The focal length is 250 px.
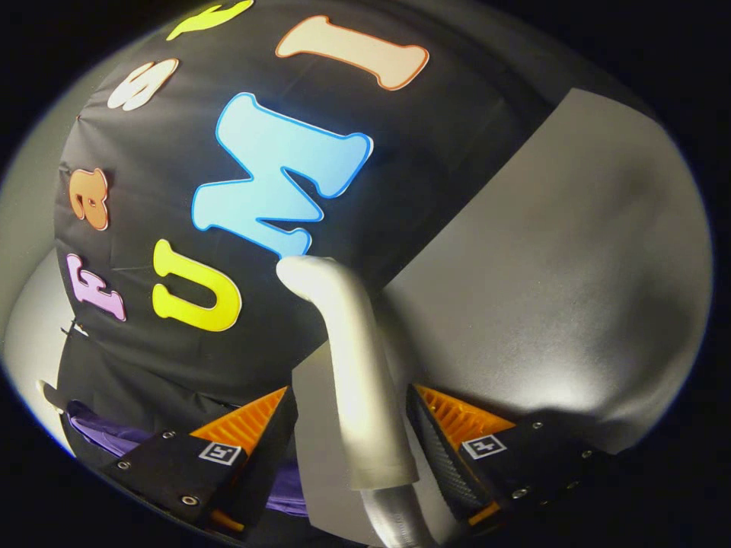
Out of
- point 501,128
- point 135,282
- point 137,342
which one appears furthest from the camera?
point 137,342

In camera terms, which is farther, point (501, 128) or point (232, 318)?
point (232, 318)

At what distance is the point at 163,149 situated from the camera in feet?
1.11

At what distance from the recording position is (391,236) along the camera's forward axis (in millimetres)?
546

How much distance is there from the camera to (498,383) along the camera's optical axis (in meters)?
0.12

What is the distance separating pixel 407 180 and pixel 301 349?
0.67m

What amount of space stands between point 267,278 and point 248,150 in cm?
35.4

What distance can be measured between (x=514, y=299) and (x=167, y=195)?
65.0 cm

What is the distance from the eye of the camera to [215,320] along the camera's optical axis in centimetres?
66.6

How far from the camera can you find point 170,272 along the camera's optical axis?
54.4 centimetres

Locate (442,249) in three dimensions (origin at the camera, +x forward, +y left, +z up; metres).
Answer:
(0.197, -0.063, 0.024)

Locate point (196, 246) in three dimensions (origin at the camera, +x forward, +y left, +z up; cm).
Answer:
(50.9, 41.3, 8.4)

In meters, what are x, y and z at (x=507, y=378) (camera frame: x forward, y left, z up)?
(0.114, -0.083, -0.067)

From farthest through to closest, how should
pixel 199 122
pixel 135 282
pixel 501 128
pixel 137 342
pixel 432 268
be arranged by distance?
1. pixel 137 342
2. pixel 135 282
3. pixel 501 128
4. pixel 199 122
5. pixel 432 268

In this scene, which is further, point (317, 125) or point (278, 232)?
point (278, 232)

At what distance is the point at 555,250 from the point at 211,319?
2.698ft

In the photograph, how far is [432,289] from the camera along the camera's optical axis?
7.50 inches

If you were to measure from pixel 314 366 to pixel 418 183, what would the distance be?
16.91 inches

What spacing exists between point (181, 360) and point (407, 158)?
108.3 cm

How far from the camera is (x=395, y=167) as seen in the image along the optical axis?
44.6cm

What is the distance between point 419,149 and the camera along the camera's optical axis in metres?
0.43

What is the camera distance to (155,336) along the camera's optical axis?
0.67 m

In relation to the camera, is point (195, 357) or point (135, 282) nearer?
point (135, 282)
